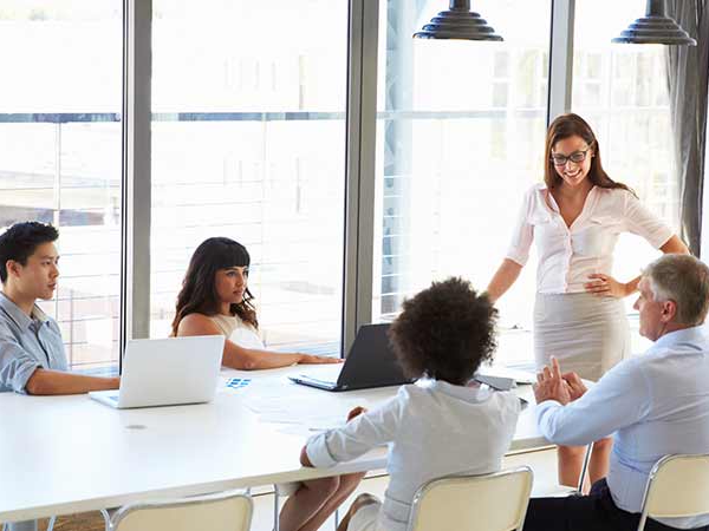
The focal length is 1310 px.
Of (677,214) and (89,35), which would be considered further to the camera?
(677,214)

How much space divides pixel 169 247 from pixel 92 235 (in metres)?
0.30

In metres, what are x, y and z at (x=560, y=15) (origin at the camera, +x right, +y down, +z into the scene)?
(0.92, -1.11, 5.84)

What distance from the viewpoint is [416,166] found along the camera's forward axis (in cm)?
544

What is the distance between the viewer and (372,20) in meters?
5.14

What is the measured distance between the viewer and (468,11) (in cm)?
394

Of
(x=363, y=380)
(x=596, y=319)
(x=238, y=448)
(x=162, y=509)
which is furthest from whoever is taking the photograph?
(x=596, y=319)

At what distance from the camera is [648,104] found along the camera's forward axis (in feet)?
20.8

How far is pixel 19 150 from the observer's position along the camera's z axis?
4.34 meters

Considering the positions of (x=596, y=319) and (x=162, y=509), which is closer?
(x=162, y=509)

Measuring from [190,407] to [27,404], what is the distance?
0.42 meters

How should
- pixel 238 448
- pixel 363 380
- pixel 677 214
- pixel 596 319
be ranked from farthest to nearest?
pixel 677 214 → pixel 596 319 → pixel 363 380 → pixel 238 448

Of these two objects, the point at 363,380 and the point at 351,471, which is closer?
the point at 351,471

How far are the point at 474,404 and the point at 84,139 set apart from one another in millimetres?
2118

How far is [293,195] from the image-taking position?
202 inches

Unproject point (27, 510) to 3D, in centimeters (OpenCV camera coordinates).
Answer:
(-63, 48, 257)

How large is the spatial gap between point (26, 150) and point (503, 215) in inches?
89.9

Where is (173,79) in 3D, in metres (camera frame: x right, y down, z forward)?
(-0.64, -0.66, 4.69)

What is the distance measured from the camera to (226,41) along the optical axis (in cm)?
483

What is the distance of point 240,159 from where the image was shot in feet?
16.2

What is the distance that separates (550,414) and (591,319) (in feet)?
3.96

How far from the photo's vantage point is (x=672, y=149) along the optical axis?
637cm

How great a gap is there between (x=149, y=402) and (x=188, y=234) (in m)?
1.45
